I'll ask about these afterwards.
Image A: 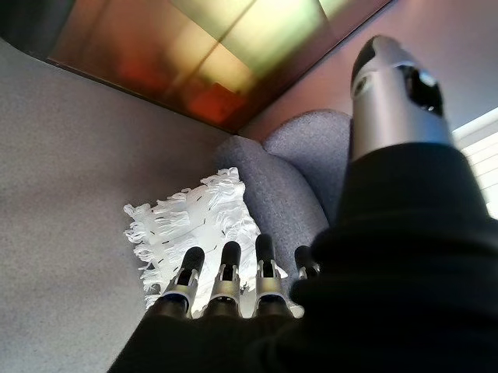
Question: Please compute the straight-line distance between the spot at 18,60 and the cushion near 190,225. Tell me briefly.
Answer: roughly 31 inches

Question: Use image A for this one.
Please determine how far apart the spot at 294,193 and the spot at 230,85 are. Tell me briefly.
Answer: Looks like 29 inches.

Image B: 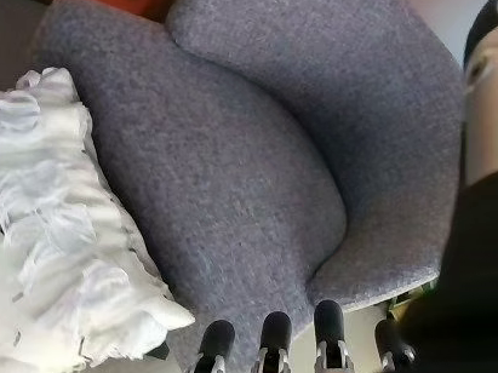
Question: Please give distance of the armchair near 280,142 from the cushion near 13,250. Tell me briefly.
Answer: Around 20 inches, point to point.

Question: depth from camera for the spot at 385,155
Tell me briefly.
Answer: 33 inches.

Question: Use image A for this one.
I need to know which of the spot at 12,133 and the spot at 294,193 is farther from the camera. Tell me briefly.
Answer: The spot at 294,193 sits farther back.

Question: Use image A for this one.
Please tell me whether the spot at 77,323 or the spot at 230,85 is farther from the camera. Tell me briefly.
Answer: The spot at 230,85.

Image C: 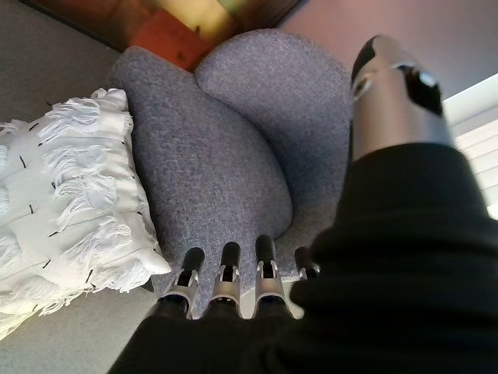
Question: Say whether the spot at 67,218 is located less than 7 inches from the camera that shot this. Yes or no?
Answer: No

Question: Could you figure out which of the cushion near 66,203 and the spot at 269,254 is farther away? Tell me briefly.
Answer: The cushion near 66,203 is the more distant one.

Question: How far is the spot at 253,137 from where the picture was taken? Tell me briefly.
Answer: 31 inches or so.

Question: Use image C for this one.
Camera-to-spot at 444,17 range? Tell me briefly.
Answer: It's roughly 30 inches from the lens.

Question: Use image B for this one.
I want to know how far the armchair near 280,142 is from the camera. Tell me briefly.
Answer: Looks like 31 inches.

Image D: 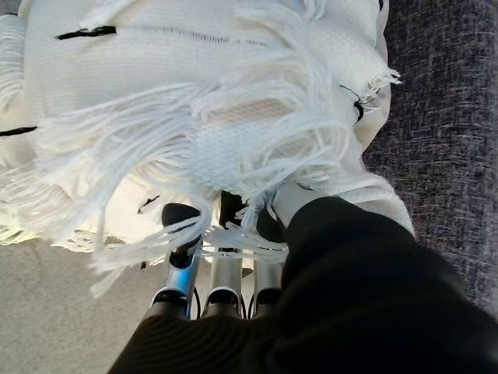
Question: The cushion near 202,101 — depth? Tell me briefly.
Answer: Depth: 3 inches.

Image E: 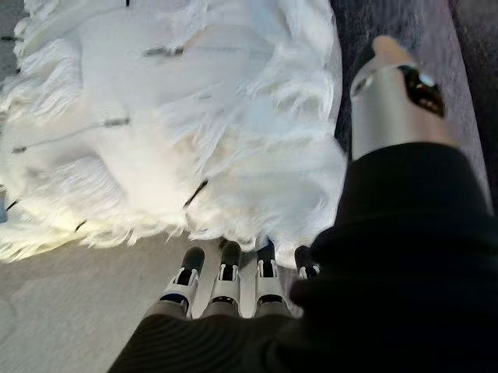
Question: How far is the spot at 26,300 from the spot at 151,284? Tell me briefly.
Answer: approx 6 inches

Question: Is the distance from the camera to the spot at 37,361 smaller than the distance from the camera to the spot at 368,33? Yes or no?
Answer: No

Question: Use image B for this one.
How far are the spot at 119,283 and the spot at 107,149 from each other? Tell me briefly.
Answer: 8 inches

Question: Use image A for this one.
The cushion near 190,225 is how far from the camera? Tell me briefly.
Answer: Its depth is about 27 inches.

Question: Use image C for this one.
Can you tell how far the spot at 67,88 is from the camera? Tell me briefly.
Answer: Estimated at 31 inches.

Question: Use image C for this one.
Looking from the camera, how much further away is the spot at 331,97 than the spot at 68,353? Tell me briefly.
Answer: The spot at 331,97 is 11 inches farther back.

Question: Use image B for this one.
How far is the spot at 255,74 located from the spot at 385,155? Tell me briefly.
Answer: It's about 14 inches.

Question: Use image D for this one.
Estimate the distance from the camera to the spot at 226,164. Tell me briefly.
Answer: The depth is 3 inches.

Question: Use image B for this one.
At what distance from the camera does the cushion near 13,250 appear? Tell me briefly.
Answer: Approximately 16 inches.

